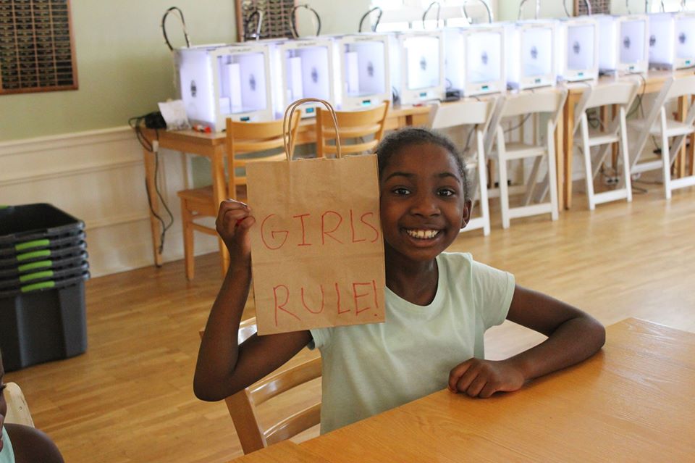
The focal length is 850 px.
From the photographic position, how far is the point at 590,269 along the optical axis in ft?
12.7

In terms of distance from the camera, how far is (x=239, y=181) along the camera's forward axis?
12.5 feet

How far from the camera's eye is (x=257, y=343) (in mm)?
1179

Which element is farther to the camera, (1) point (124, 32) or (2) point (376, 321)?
(1) point (124, 32)

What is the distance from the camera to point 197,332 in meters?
3.34

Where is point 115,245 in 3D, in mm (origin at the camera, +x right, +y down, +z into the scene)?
(-1170, 69, 4309)

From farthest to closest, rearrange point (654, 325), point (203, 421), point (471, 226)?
point (471, 226) → point (203, 421) → point (654, 325)

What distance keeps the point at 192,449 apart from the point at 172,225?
88.2 inches

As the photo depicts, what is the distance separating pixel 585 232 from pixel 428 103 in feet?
3.62

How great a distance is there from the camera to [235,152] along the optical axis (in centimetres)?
376

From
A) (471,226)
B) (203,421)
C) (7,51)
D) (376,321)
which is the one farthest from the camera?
(471,226)

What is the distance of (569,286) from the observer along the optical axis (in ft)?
12.0

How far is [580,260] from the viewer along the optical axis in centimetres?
404

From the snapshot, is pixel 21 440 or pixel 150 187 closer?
pixel 21 440

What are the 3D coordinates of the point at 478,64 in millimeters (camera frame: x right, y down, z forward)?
(776, -993, 5074)

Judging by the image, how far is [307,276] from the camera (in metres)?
1.05

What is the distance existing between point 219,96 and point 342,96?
0.73 m

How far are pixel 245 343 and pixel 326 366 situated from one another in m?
0.15

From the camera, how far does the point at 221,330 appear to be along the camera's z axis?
1.12m

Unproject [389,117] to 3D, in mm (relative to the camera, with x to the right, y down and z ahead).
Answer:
(216, -590, 4438)

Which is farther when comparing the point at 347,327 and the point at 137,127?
the point at 137,127

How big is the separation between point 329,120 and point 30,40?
142 centimetres

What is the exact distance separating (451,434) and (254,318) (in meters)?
0.44
